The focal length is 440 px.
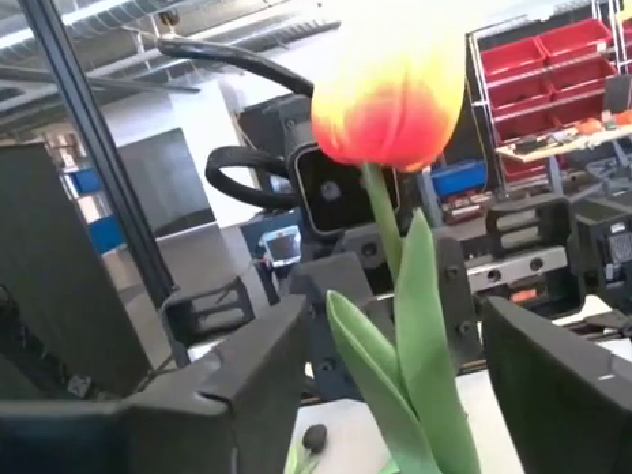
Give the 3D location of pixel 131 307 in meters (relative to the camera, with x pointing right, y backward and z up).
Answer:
(-1.596, -3.993, -0.613)

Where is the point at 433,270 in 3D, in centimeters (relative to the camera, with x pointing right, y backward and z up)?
(2.9, -10.6, -0.8)

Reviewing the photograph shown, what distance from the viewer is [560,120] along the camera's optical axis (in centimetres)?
365.7

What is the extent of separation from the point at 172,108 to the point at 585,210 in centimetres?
430.6

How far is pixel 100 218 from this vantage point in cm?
392.6

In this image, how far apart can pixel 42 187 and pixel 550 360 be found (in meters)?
3.12

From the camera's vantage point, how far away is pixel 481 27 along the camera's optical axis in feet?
12.75

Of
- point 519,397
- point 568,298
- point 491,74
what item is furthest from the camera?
point 491,74

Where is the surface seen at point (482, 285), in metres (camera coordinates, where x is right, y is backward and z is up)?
(0.074, -0.188, -0.021)

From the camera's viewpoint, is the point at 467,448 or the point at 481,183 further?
the point at 481,183

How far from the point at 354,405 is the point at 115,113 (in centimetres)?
512.9

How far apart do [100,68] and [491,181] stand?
3969 mm

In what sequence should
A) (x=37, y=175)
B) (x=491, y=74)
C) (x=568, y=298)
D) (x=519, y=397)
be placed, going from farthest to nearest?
(x=491, y=74) > (x=37, y=175) > (x=568, y=298) > (x=519, y=397)

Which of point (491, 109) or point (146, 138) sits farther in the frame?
point (146, 138)

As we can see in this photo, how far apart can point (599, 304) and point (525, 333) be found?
33.89 inches

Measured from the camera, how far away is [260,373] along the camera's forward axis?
70 mm

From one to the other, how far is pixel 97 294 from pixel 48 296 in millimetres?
382

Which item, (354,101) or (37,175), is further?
(37,175)

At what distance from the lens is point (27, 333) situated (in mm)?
760

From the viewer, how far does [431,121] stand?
9.4 cm

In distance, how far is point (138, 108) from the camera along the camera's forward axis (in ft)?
16.48

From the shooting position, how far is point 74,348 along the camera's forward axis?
2628 millimetres

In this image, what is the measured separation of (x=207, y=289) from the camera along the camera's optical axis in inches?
7.81
